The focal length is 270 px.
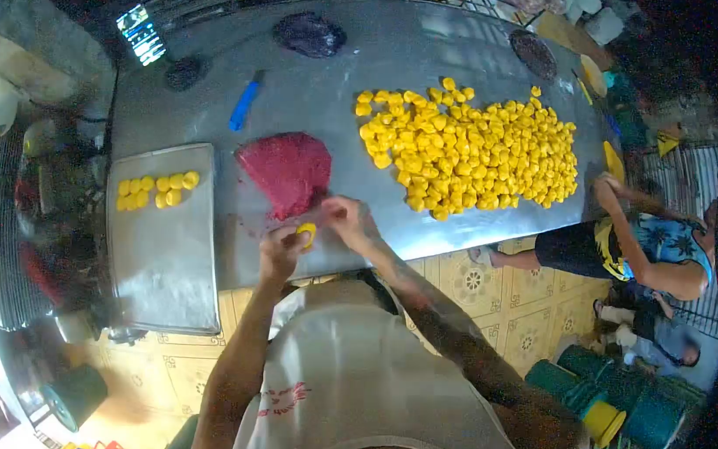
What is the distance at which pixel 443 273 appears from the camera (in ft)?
4.794

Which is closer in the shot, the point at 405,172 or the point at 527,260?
the point at 405,172

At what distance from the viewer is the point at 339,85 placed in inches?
23.42

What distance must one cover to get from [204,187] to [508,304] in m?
1.758

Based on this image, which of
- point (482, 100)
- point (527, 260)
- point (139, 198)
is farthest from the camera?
point (527, 260)

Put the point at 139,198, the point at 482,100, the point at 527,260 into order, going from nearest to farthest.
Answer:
the point at 139,198 < the point at 482,100 < the point at 527,260

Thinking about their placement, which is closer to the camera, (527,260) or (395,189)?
(395,189)

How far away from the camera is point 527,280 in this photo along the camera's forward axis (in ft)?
5.000

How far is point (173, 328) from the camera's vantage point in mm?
530

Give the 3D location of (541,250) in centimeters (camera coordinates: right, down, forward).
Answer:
(84.9, 9.9, 102.5)

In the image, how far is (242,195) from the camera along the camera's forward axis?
55.2 centimetres

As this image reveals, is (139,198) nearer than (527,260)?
Yes

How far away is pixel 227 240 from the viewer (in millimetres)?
555

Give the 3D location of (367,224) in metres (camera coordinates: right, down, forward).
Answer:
(0.015, 0.000, 0.491)

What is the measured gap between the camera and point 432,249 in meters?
0.660

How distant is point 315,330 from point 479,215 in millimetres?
503

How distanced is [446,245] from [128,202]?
0.806 m

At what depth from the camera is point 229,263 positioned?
0.555 metres

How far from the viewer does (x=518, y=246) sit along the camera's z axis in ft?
5.039

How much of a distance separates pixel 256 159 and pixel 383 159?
289 mm

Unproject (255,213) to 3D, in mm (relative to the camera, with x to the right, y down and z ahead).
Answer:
(-223, -25, 552)

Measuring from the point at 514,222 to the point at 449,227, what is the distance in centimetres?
22.7

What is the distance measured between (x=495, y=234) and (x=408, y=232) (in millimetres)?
266
